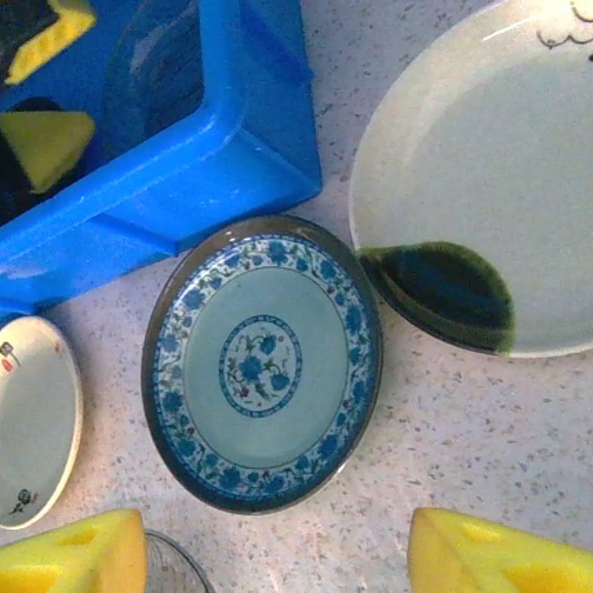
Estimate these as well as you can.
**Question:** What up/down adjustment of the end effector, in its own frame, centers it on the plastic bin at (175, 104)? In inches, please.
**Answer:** I'd say 2.1in up.

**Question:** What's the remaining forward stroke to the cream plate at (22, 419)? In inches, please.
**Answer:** Roughly 10.7in.

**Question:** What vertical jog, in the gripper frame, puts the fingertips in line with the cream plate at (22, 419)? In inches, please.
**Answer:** The up/down offset of the cream plate at (22, 419) from the tool axis, in the tool frame, is 6.6in down.

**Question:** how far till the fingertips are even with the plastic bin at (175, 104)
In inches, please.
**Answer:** 12.2in ahead.

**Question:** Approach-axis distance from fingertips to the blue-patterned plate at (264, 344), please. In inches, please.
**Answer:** I'd say 7.3in.

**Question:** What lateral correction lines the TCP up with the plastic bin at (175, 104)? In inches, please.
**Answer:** For the plastic bin at (175, 104): 2.5in to the left.

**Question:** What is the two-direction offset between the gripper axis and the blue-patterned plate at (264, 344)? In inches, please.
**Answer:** To line the gripper up with the blue-patterned plate at (264, 344) in its own frame, it should move 0.2in to the left and 2.3in down.

